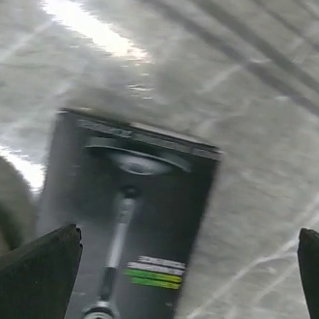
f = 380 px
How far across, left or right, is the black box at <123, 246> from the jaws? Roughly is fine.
From here, 4 cm to the left.
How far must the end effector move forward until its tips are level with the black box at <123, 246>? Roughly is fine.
I'd say 4 cm.
